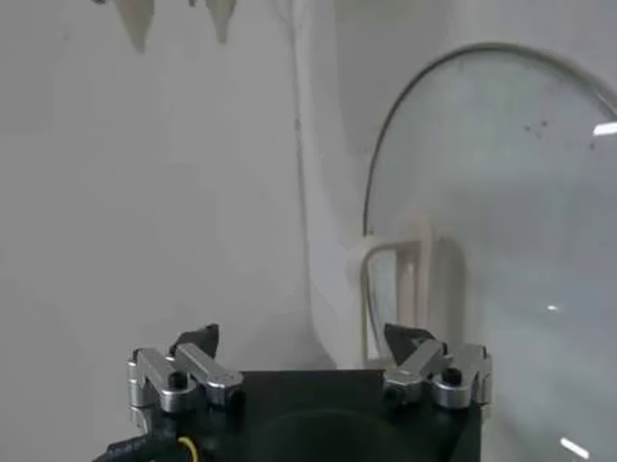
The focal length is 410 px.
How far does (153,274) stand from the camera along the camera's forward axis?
625 mm

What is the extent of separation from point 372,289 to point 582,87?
0.848ft

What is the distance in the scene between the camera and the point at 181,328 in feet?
2.139

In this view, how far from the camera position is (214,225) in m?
0.635

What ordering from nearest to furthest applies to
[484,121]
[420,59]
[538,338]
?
[538,338] < [484,121] < [420,59]

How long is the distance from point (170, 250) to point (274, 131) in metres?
0.244

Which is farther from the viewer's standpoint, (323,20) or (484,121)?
(323,20)

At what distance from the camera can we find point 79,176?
1.880 ft

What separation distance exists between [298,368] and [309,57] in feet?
1.635

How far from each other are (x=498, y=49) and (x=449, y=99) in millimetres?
46

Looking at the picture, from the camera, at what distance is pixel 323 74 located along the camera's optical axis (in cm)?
49.6

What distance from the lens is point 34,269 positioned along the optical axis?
0.580 m

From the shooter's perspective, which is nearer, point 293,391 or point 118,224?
point 293,391

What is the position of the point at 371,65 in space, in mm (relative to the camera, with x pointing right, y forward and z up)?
(54, 364, 144)

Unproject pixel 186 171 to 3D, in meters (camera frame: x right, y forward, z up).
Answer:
(-0.184, 0.610, 0.089)

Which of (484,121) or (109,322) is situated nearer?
(484,121)

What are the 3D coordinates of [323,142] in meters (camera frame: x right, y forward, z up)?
(0.018, 0.522, 0.111)

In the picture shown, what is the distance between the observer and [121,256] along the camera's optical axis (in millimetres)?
608

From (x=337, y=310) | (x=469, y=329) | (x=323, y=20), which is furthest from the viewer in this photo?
(x=337, y=310)

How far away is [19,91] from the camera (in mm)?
535

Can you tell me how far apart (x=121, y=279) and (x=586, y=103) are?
23.93 inches

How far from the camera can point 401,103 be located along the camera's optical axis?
12.54 inches

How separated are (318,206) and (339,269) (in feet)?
0.358
